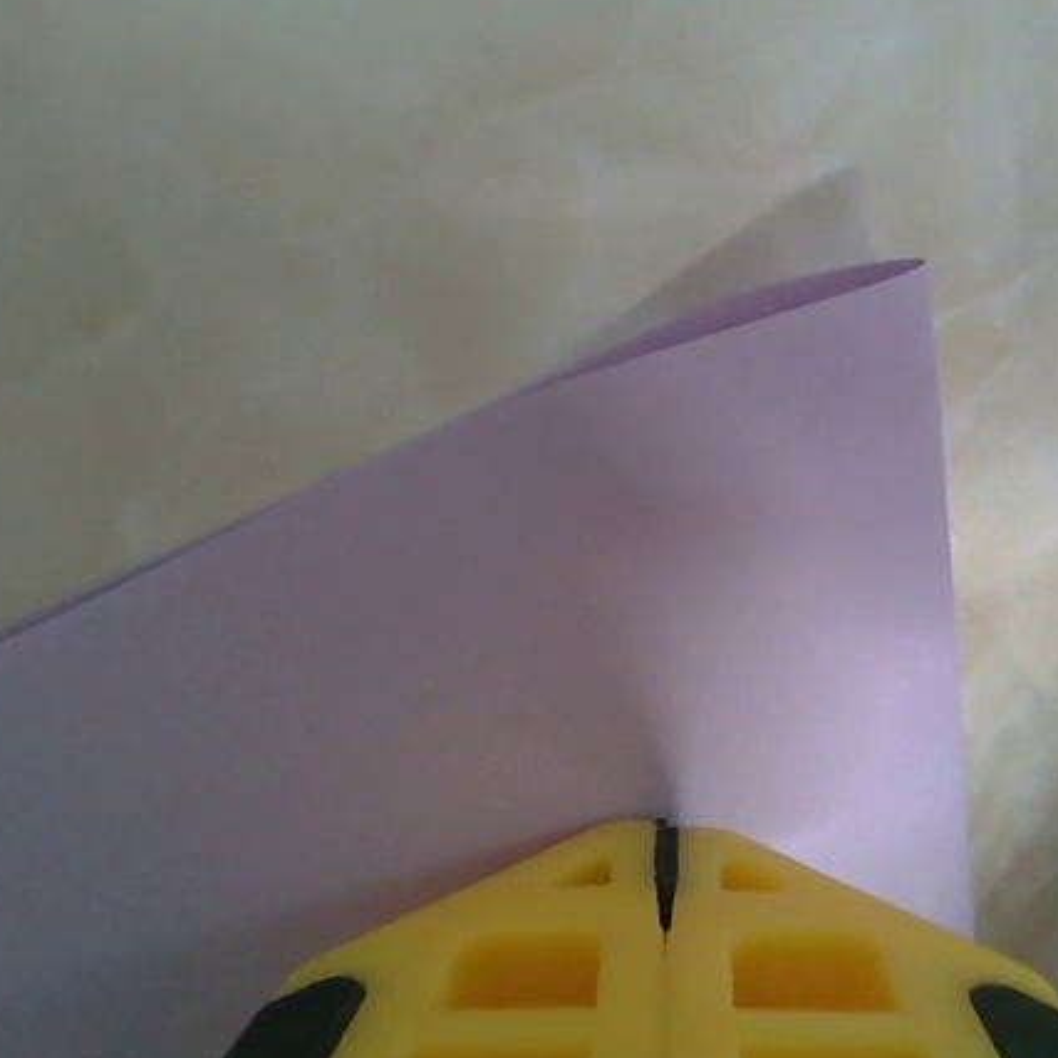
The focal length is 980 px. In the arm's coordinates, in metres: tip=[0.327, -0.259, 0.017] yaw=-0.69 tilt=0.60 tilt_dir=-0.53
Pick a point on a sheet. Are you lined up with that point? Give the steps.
Sheet: pixel (504, 613)
Going straight down, the gripper lands at: (654, 865)
Gap right in the image ≈ -0.014 m
Gap up in the image ≈ 0.031 m
Image right, in the arm's axes = (cos(yaw), sin(yaw)) = (cos(-0.69), sin(-0.69)) = (0.771, -0.637)
Image up, in the arm's axes = (-sin(yaw), cos(yaw)) = (0.637, 0.771)
Move = gap right * image right + gap up * image up = -0.014 * (0.771, -0.637) + 0.031 * (0.637, 0.771) = (0.009, 0.033) m
New position = tip + move = (0.327, -0.259) + (0.009, 0.033) = (0.336, -0.226) m
Distance to move = sqrt(0.009^2 + 0.033^2) = 0.034 m
Lined up (within 0.02 m)? 0.034 >= 0.02, so no
